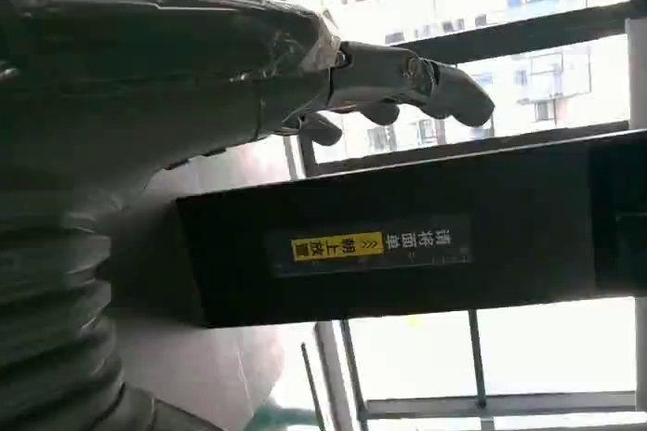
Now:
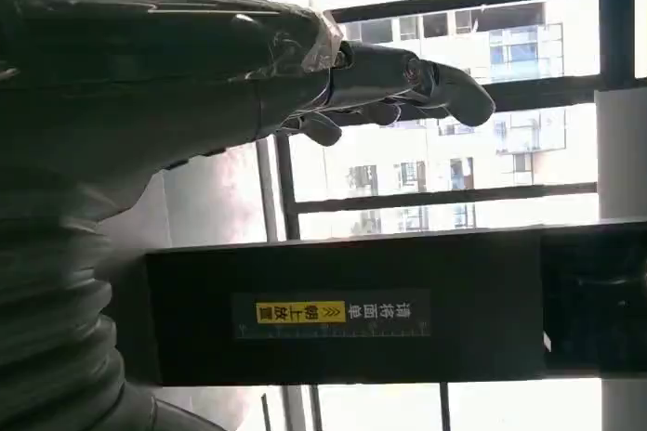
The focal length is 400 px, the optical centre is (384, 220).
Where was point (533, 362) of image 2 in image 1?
[582, 282]
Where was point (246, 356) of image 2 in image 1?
[286, 294]
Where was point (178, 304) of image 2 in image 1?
[213, 247]
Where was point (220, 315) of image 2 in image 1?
[256, 255]
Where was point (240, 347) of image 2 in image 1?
[278, 286]
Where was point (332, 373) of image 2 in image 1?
[373, 306]
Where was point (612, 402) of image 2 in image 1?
[646, 344]
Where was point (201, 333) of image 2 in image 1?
[239, 274]
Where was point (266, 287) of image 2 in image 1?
[299, 223]
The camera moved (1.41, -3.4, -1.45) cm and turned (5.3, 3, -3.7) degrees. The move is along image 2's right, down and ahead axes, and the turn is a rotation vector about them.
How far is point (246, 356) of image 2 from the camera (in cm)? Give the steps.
In image 1: (286, 294)
Lens distortion: small
Without the rotation = (286, 294) rotated by (-5.3, -3, 3.7) degrees = (255, 327)
Parallax in y = 327 - 356 = -29 px
Pixels from centre = 327 - 220 = 107 px
Depth = (focal length * move down - pixels from centre * move ahead) / parallax = (400 * (-3.4) - 107 * (-1.45)) / (-29) = (-1360 - (-155.15)) / (-29) = -1204.85 / (-29) = 41.5 cm
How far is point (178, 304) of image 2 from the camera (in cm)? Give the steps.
In image 1: (213, 247)
Lens distortion: small
Without the rotation = (213, 247) rotated by (-5.3, -3, 3.7) degrees = (183, 273)
Parallax in y = 273 - 304 = -31 px
Pixels from centre = 273 - 220 = 53 px
Depth = (focal length * move down - pixels from centre * move ahead) / parallax = (400 * (-3.4) - 53 * (-1.45)) / (-31) = (-1360 - (-76.85)) / (-31) = -1283.15 / (-31) = 41.4 cm
